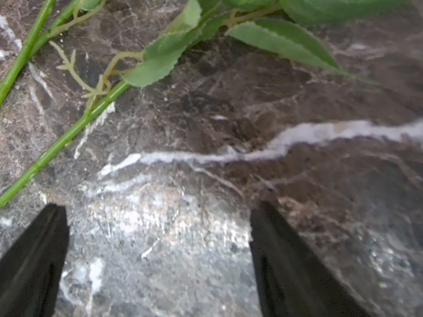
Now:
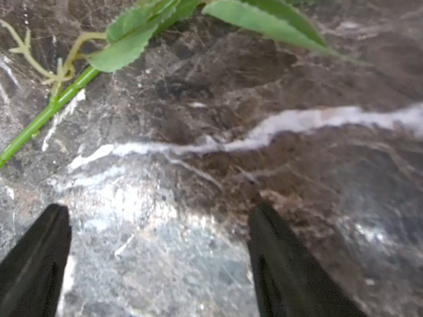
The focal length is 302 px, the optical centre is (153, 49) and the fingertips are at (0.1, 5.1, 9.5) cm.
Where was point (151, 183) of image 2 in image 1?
[176, 190]
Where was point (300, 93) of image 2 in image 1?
[314, 108]
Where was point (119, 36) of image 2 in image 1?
[152, 56]
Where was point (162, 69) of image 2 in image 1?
[186, 85]
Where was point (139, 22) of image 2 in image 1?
[174, 45]
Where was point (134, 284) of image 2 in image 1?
[159, 286]
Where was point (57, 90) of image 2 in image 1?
[91, 103]
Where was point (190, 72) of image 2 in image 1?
[212, 87]
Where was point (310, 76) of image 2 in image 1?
[323, 92]
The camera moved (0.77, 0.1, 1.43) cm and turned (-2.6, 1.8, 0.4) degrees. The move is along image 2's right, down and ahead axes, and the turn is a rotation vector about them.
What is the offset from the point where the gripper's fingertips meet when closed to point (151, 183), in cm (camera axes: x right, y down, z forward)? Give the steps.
Match in image 1: (176, 190)
Lens distortion: small
With the camera's turn undone = (176, 190) rotated by (2.6, -1.8, -0.4) degrees = (167, 173)
Parallax in x = 167 - 151 = 16 px
Pixels from centre = 167 - 153 = 14 px
Depth = (focal length × move right - pixels from centre × move ahead) / parallax = (302 × 0.77 - 14 × 1.43) / 16 = (232.54 - 20.02) / 16 = 212.52 / 16 = 13.3 cm
Right of the camera ≈ -0.1 cm
Down from the camera ≈ 5.5 cm
Offset = (right, down, depth) - fingertips = (-0.1, 5.5, 13.3) - (0.1, 5.1, 9.5) = (-0.2, 0.4, 3.8) cm
Between the fingers? no
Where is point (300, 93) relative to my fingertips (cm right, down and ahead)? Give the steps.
Match in image 1: (314, 108)
Lens distortion: small
With the camera's turn undone = (314, 108) rotated by (2.6, -1.8, -0.4) degrees = (301, 92)
Parallax in x = 301 - 300 = 1 px, too small to triangulate
Depth ≈ 11.4 cm
Right of the camera ≈ 5.6 cm
Down from the camera ≈ 1.5 cm
Offset = (right, down, depth) - fingertips = (5.6, 1.5, 11.4) - (0.1, 5.1, 9.5) = (5.5, -3.6, 1.9) cm
Between the fingers? no
